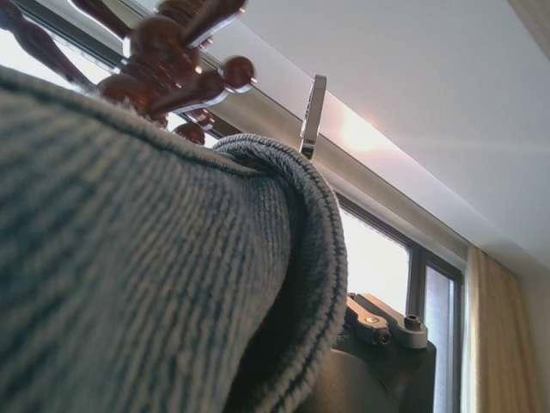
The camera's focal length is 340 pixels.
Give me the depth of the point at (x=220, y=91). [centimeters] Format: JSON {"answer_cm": 29.9}
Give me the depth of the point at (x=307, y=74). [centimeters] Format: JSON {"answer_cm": 124.1}
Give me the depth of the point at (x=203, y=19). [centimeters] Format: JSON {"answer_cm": 34.3}
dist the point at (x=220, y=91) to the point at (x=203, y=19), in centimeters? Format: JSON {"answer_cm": 10.3}
